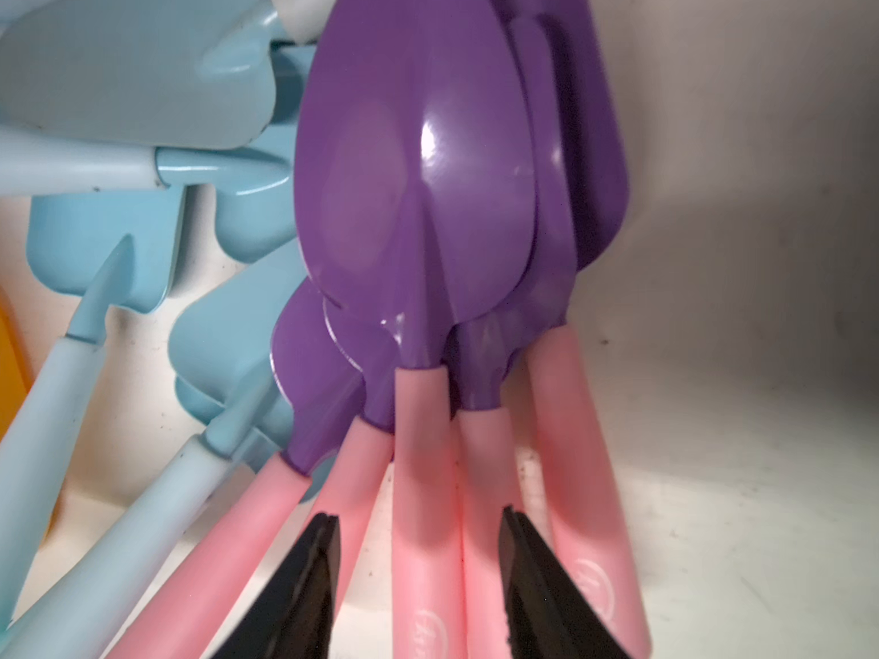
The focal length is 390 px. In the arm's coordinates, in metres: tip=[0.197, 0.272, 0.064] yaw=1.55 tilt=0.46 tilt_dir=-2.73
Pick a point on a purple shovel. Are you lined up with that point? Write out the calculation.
Purple shovel: pixel (415, 186)
Spot straight below the gripper: (427, 501)
Gap right in the image ≈ -0.004 m
Gap up in the image ≈ 0.082 m
Image right, in the arm's axes = (cos(yaw), sin(yaw)) = (cos(1.55), sin(1.55)) = (0.021, 1.000)
Image up, in the arm's axes = (-sin(yaw), cos(yaw)) = (-1.000, 0.021)
Move = gap right · image right + gap up · image up = -0.004 · (0.021, 1.000) + 0.082 · (-1.000, 0.021) = (-0.082, -0.002) m
Target = tip + move = (0.197, 0.272) + (-0.082, -0.002) = (0.115, 0.270) m
Length of the move = √((-0.082)² + (-0.002)²) = 0.082 m
Lined up (within 0.02 m)? 0.082 ≥ 0.02, so no
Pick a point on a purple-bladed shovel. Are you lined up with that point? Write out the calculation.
Purple-bladed shovel: pixel (171, 631)
Spot straight below the gripper: (427, 501)
Gap right in the image ≈ -0.075 m
Gap up in the image ≈ -0.039 m
Image right, in the arm's axes = (cos(yaw), sin(yaw)) = (cos(1.55), sin(1.55)) = (0.021, 1.000)
Image up, in the arm's axes = (-sin(yaw), cos(yaw)) = (-1.000, 0.021)
Move = gap right · image right + gap up · image up = -0.075 · (0.021, 1.000) + (-0.039) · (-1.000, 0.021) = (0.037, -0.076) m
Target = tip + move = (0.197, 0.272) + (0.037, -0.076) = (0.234, 0.196) m
Length of the move = √(0.037² + (-0.076)²) = 0.085 m
Lined up (within 0.02 m)? 0.085 ≥ 0.02, so no
